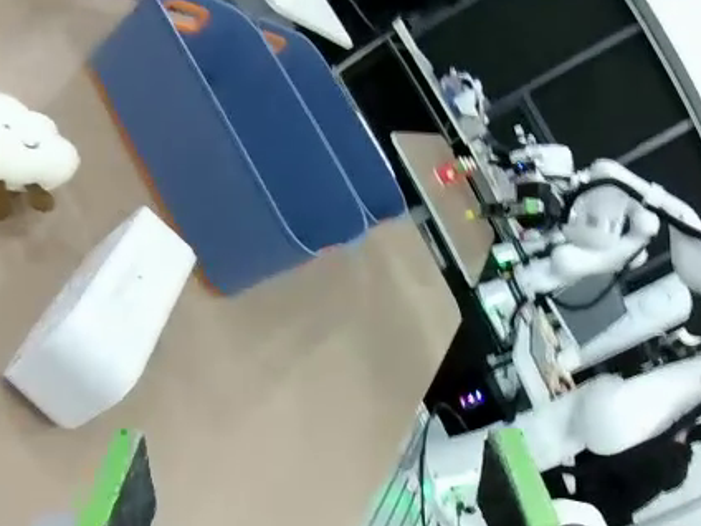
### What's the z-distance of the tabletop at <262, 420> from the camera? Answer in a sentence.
From where the picture was taken, the tabletop at <262, 420> is about 471 mm away.

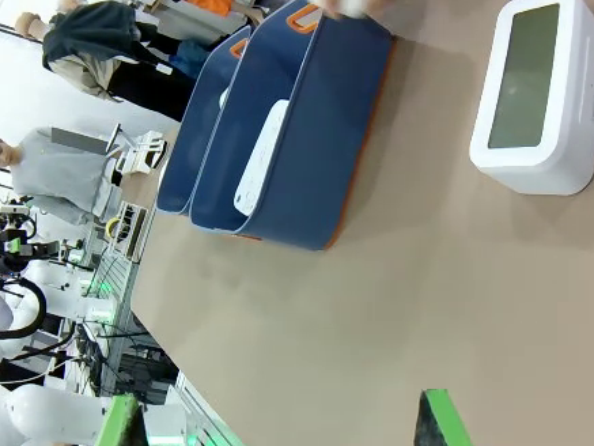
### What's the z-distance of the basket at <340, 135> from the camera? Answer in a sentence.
From where the picture was taken, the basket at <340, 135> is about 474 mm away.

